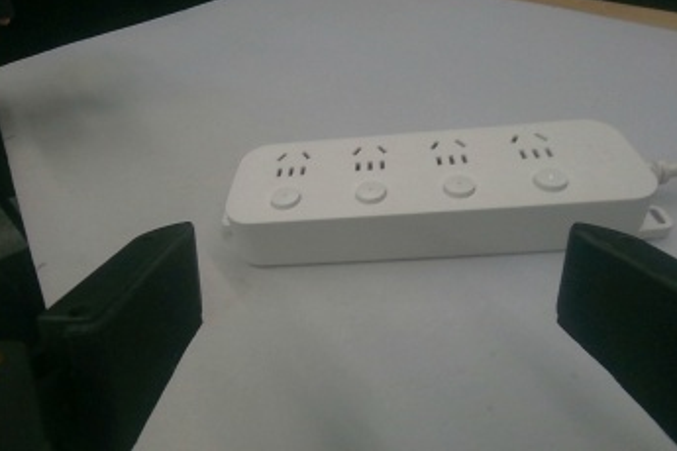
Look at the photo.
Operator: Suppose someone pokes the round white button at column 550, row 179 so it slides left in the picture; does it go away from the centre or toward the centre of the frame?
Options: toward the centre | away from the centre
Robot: toward the centre
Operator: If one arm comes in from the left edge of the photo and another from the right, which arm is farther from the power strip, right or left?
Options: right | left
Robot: left
